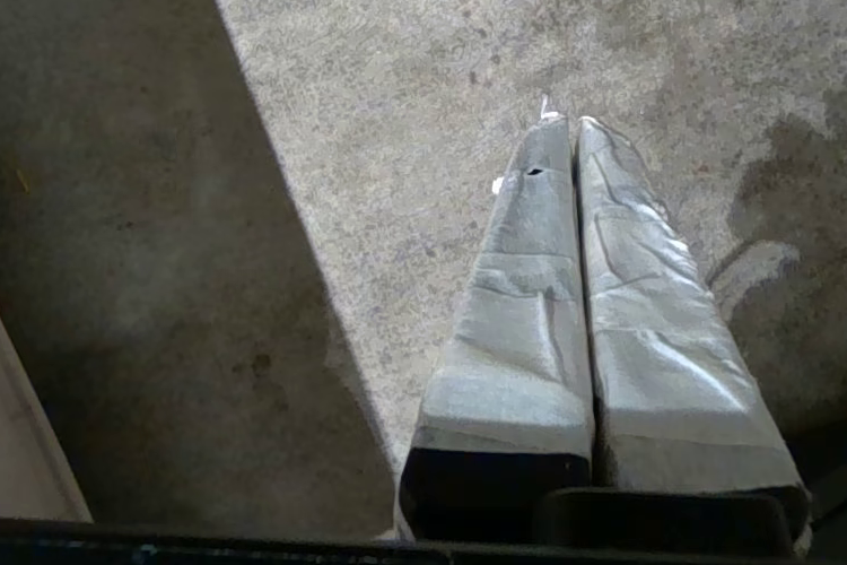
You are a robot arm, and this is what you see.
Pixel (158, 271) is 0 mm above the floor.
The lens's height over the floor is 510 mm.
